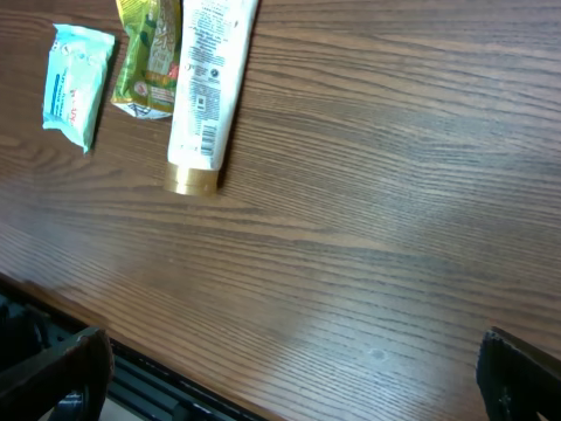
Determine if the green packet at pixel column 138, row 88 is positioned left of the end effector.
Yep
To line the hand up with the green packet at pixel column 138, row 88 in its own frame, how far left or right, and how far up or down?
Left 5.7 inches, then up 1.1 inches
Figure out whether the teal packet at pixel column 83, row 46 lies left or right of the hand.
Left
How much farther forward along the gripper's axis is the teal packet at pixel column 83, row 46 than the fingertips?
14.7 inches
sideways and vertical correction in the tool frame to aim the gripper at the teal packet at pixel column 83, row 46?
Left 9.1 inches, then up 2.4 inches
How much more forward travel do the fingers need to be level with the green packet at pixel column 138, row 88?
11.4 inches
